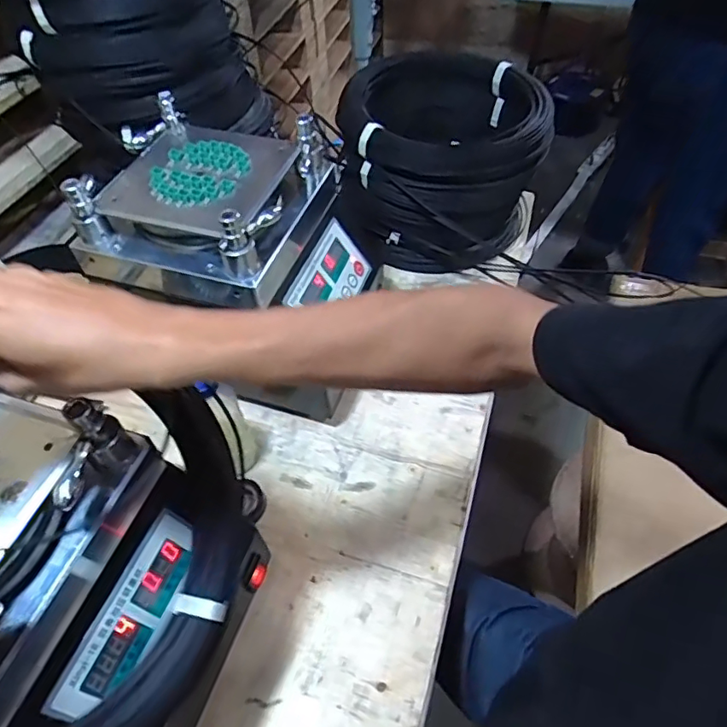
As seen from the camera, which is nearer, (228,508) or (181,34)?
(228,508)

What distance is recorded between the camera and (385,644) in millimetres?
542

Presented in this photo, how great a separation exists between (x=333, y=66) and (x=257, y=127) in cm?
180.7

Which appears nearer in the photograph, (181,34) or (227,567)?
(227,567)

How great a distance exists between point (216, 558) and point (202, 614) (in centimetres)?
4.0

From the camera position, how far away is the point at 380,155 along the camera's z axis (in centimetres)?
74.5

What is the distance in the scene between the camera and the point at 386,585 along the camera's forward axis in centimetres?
57.8

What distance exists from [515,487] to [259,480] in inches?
36.01

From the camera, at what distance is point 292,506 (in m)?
0.635

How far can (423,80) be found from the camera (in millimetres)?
892

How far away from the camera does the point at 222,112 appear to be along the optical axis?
840 mm

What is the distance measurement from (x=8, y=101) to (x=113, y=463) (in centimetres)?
78.0

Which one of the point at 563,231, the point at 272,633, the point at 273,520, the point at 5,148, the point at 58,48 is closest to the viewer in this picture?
the point at 272,633

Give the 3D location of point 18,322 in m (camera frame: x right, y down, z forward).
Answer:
(-0.176, -0.021, 0.276)

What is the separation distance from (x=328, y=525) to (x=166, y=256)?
342mm

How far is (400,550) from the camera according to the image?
1.968ft

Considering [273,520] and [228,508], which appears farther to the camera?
[273,520]

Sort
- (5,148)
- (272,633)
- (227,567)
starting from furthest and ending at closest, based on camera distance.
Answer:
(5,148) → (272,633) → (227,567)

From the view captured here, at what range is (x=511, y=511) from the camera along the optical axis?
4.507ft

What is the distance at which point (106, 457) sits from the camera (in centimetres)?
40.6

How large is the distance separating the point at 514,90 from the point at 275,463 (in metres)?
0.673

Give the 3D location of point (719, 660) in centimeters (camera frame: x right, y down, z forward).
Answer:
(18.2, 15.1, 27.6)

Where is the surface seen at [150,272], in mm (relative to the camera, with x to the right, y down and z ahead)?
(-224, -96, 569)
